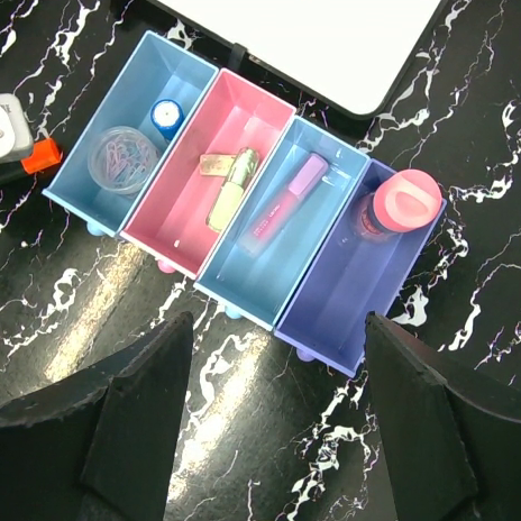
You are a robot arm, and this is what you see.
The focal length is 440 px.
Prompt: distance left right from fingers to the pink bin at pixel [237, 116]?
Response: 4.0 cm left to line up with the pink bin at pixel [237, 116].

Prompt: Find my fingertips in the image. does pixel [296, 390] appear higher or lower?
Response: In the image, pixel [296, 390] appears lower than the fingertips.

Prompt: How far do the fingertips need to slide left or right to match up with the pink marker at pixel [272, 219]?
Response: Should be 0.5 cm left.

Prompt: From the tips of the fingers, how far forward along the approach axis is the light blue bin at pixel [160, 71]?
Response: 33.2 cm more.

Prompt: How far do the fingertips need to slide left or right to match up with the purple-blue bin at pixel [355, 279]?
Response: Something like 7.6 cm right.

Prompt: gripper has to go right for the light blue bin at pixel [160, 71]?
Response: No.

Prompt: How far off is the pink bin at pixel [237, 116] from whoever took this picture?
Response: Looks like 43.7 cm.

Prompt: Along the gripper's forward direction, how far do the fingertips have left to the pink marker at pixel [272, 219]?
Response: Approx. 22.4 cm.

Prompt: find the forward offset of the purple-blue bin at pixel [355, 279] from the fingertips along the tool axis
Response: 18.7 cm along the approach axis.

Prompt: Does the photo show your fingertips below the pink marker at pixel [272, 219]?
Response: Yes.

